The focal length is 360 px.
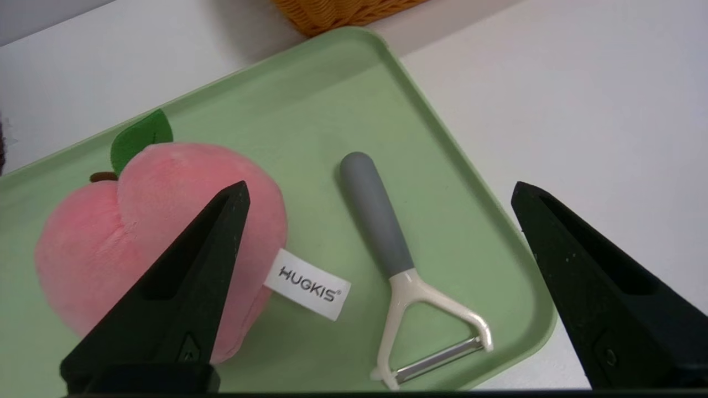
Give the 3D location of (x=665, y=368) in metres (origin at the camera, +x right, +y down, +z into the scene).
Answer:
(0.056, 0.030, 0.063)

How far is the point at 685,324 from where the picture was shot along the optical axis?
67 mm

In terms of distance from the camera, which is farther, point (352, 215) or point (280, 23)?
point (280, 23)

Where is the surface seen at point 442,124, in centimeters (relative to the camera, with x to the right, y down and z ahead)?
(6.3, -5.4, 25.1)

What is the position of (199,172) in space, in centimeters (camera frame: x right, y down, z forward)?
(-7.5, -1.4, 17.4)

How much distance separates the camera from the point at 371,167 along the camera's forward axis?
0.234 meters

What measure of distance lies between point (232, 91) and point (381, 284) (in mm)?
196

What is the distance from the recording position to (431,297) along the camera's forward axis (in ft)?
0.684

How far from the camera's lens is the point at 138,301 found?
0.237ft

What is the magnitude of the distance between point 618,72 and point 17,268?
462 millimetres

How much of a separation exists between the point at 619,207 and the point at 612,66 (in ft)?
0.382

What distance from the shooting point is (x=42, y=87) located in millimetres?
321

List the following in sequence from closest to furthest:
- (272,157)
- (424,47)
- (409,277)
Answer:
(409,277)
(272,157)
(424,47)

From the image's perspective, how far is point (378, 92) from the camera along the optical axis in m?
0.277

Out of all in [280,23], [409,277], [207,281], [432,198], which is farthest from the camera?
[280,23]

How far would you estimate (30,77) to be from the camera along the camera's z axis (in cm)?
32.7

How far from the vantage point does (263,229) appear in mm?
179

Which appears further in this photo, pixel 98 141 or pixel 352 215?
pixel 98 141

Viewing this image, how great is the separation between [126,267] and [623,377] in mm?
180

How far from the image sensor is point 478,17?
11.72 inches

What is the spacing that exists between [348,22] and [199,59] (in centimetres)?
13.5

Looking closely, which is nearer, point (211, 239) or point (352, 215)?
point (211, 239)

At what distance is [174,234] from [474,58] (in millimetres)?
251
